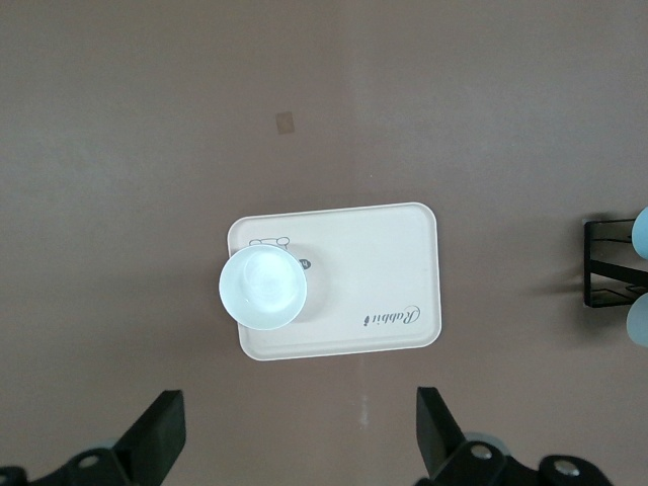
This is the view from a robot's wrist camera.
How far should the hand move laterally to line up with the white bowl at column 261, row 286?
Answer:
Left: 3.4in.
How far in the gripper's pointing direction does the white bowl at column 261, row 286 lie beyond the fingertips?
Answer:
16.1in.
